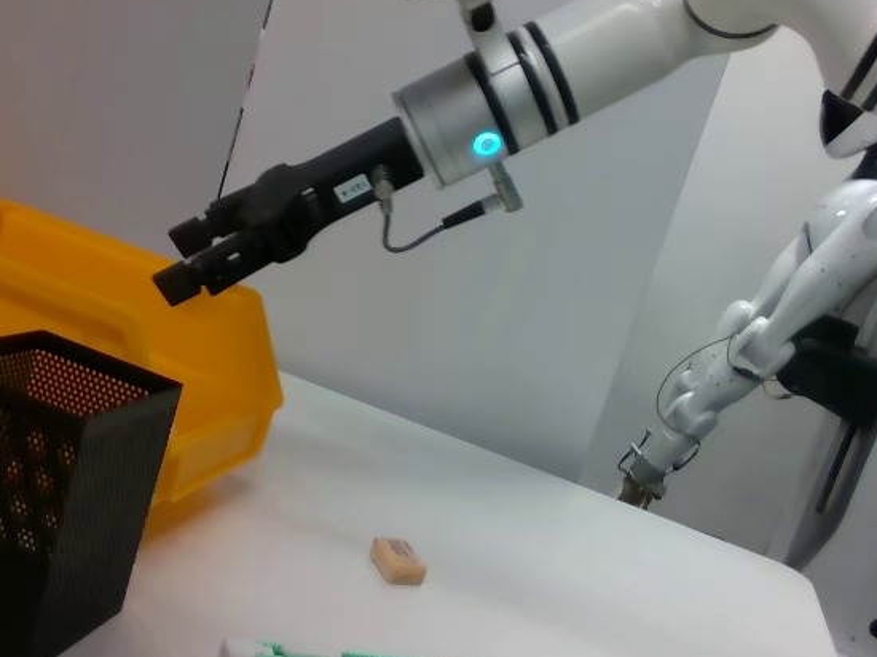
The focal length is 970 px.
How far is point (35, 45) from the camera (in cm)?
60.7
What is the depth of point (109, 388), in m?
0.423
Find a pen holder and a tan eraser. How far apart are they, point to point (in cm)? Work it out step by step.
Pen holder: pixel (61, 426), depth ~ 35.2 cm
Tan eraser: pixel (393, 555), depth ~ 55.3 cm
Difference across the image ~ 14.3 cm
Depth difference = 55.3 - 35.2 = 20.1 cm
Straight-line distance = sqrt(difference across the image**2 + depth difference**2) = sqrt(14.3**2 + 20.1**2) = 24.7 cm
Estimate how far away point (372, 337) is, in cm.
91.3
